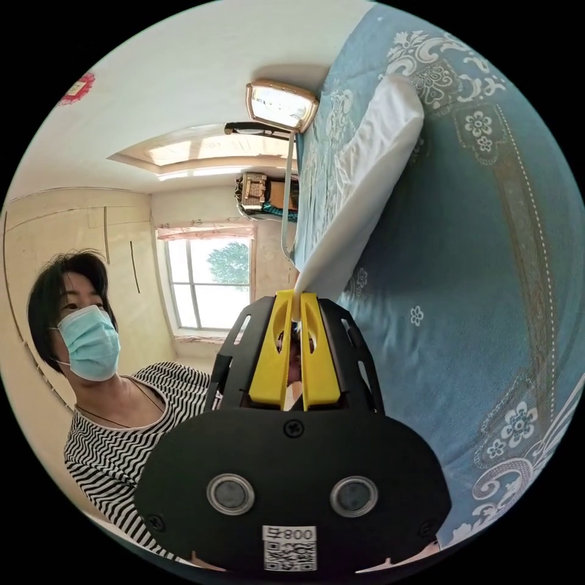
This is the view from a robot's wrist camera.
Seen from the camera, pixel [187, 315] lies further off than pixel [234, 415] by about 424.8 cm.
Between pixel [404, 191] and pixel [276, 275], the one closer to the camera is pixel [404, 191].
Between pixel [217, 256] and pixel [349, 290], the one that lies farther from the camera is pixel [217, 256].
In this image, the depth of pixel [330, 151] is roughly 49.7 cm.
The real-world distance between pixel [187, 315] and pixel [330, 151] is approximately 504.3 cm.
